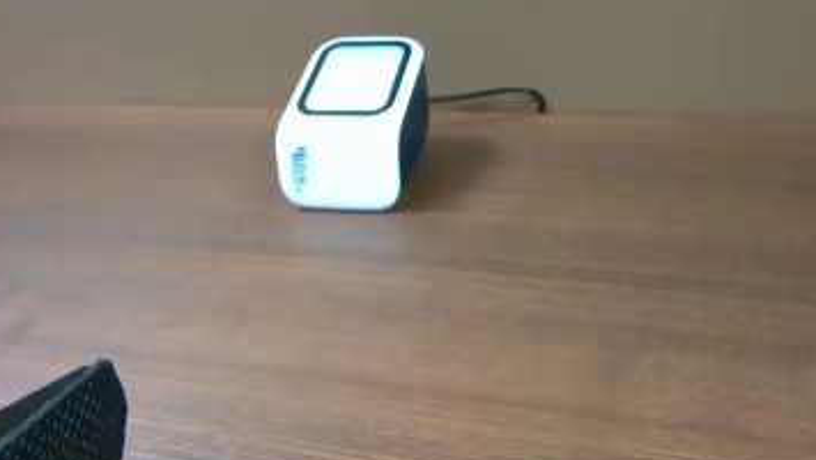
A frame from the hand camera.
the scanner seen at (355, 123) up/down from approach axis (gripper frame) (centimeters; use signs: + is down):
13.5
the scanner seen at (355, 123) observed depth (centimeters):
50.7
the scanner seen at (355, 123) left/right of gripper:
left
